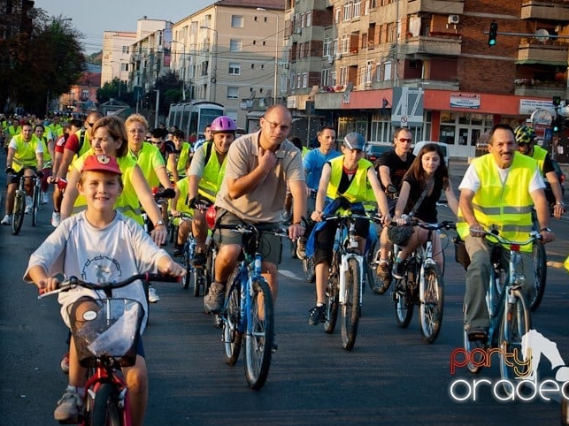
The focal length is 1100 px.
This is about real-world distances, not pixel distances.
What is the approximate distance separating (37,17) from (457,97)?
25.2 m

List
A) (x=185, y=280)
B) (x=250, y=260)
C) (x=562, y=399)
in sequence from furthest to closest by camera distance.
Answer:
(x=185, y=280)
(x=250, y=260)
(x=562, y=399)

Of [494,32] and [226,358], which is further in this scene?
[494,32]

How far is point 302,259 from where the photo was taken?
592 inches

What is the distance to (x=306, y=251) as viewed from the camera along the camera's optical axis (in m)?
10.3

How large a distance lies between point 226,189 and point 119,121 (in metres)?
0.93

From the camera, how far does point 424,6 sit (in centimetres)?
6396

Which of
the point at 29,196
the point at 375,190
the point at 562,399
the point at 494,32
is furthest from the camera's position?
the point at 494,32

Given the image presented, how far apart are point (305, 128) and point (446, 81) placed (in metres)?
16.7

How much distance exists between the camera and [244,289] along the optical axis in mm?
7700

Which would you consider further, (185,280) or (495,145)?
(185,280)

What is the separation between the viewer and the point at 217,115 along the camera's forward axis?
62.4 meters

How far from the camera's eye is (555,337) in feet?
32.2

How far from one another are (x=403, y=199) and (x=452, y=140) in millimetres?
56311

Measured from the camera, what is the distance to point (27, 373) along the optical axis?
7.66 metres

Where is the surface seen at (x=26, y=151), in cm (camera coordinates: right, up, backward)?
(-440, 105, -1879)

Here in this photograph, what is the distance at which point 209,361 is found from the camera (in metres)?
8.20

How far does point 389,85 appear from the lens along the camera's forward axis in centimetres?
6737

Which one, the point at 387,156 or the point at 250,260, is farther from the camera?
the point at 387,156

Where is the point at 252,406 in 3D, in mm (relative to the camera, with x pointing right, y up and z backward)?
(-198, -1200, -6824)

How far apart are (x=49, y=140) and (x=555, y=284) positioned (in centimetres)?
1156

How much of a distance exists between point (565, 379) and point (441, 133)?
60.2m

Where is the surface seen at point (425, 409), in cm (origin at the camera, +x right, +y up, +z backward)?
(89, -124, -694)
